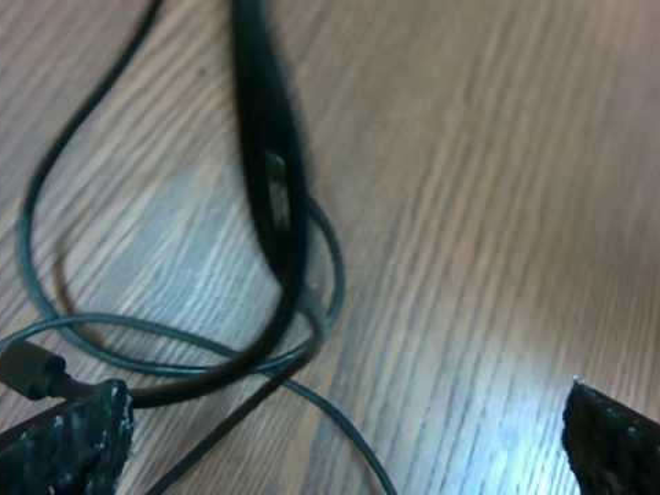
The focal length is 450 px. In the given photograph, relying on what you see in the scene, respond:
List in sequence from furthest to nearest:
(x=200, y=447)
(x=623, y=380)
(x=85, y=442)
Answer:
(x=623, y=380) > (x=200, y=447) > (x=85, y=442)

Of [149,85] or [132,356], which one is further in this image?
[149,85]

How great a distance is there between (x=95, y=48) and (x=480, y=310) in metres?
0.239

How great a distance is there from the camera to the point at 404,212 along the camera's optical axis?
231 millimetres

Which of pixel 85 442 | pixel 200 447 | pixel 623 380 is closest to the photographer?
pixel 85 442

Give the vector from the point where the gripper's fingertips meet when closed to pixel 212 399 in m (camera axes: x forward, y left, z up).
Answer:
(0.106, 0.056, -0.034)

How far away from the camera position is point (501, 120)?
249 mm

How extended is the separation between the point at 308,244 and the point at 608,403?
6.25 inches

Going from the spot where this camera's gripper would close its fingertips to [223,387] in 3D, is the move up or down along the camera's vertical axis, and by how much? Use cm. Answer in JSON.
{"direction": "down", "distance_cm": 2.9}

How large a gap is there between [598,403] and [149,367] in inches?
7.03

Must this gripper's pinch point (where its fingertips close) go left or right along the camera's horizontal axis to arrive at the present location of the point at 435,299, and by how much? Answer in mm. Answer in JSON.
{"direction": "right", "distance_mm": 48}

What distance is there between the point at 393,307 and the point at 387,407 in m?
0.047

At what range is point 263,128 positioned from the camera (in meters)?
0.234

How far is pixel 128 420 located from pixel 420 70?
0.227m

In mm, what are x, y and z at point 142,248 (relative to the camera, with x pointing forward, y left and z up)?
(214, 88, 0)

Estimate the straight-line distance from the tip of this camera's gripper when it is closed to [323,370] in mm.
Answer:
116

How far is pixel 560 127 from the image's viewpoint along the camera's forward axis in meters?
0.252

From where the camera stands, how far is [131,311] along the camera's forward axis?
207mm

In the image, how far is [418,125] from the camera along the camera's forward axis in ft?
0.798

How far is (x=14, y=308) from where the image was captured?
203mm

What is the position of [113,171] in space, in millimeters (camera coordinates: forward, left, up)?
(221, 104, 37)

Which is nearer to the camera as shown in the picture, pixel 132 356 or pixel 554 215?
pixel 132 356

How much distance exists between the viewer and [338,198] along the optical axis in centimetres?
22.9

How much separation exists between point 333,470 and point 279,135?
16.4 cm

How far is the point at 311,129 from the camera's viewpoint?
23.6cm

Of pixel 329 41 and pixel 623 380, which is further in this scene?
pixel 329 41

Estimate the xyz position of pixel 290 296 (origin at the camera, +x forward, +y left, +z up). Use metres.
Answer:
(0.215, 0.018, -0.023)
